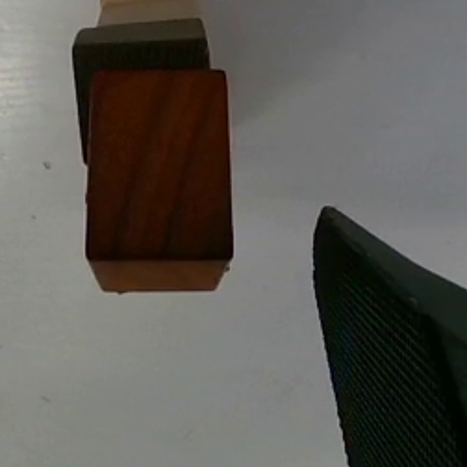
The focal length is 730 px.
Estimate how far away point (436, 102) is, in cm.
26.0
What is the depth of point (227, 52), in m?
0.251
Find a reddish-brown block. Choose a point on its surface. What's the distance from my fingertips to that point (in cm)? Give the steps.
Where the fingertips would meet: at (135, 213), depth: about 14.9 cm
Reddish-brown block: at (160, 164), depth: about 15.2 cm
Forward = object depth - fingertip depth = 15.2 - 14.9 = 0.3 cm
Right of the fingertips: about 0.5 cm
Down from the fingertips: about -1.0 cm
Straight-line distance = sqrt(forward^2 + right^2 + down^2) = sqrt(0.3^2 + 0.5^2 + (-1.0)^2) = 1.2 cm
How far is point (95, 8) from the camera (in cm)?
24.5
